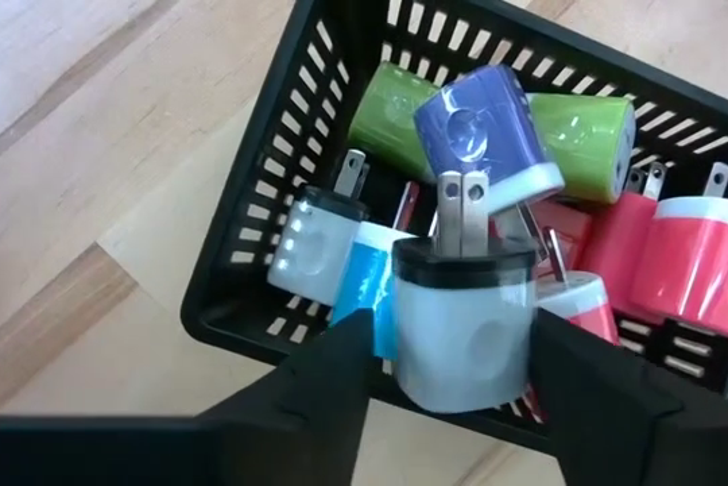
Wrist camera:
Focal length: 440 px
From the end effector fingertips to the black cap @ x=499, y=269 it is 2.8 cm.
